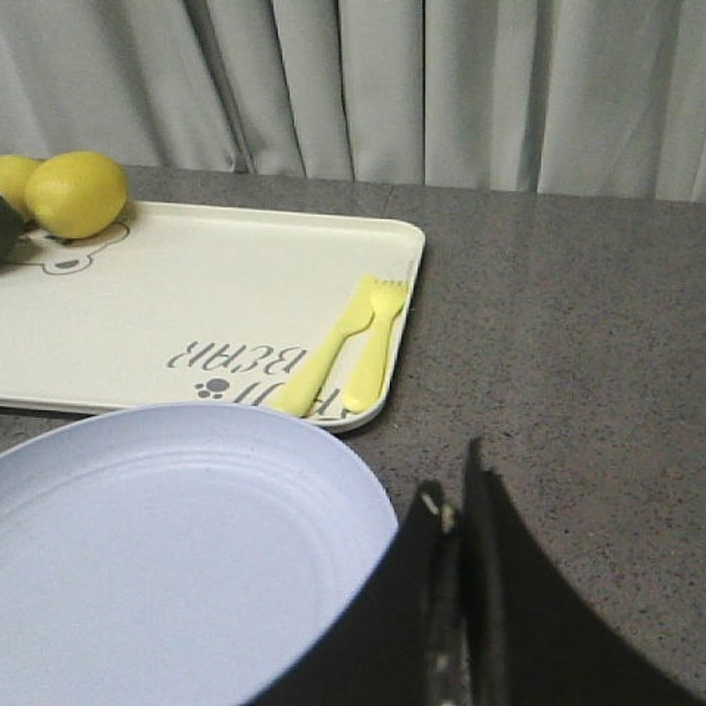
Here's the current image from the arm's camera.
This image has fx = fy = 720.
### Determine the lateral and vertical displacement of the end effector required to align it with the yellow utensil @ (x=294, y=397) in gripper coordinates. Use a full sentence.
In the gripper frame, pointing the fingers straight at the yellow utensil @ (x=294, y=397) calls for a shift of 9.5 centimetres to the left and 11.5 centimetres down.

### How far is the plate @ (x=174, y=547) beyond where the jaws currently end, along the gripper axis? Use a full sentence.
Looking down the gripper's axis, the fingertips are behind the plate @ (x=174, y=547) by 19.1 centimetres.

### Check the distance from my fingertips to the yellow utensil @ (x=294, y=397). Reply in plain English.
Straight-line range from the fingertips to the yellow utensil @ (x=294, y=397): 32.8 centimetres.

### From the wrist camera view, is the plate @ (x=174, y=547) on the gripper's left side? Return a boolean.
True

